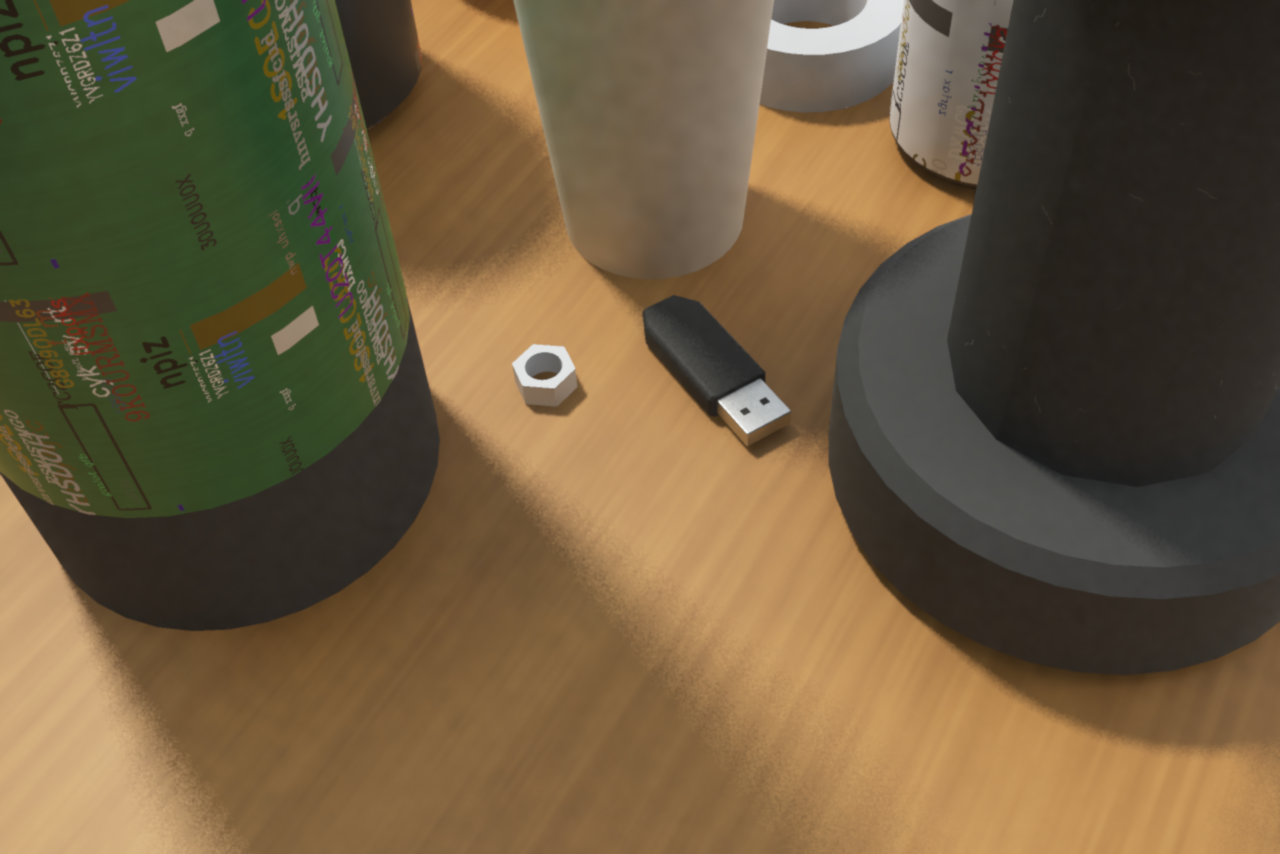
Q: Tell me how wide the nut is. Give it in metres.
A: 0.014 metres
Q: How far does the camera sit from the roll of tape (metres)?
A: 0.361 metres
